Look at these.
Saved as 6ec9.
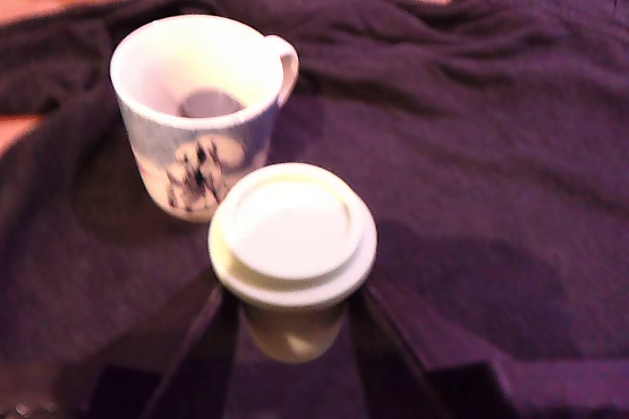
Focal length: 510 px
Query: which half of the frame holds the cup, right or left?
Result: left
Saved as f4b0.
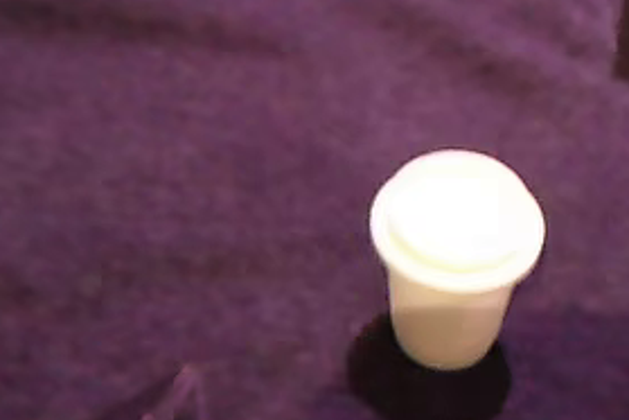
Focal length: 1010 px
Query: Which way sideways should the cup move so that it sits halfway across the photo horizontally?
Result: left
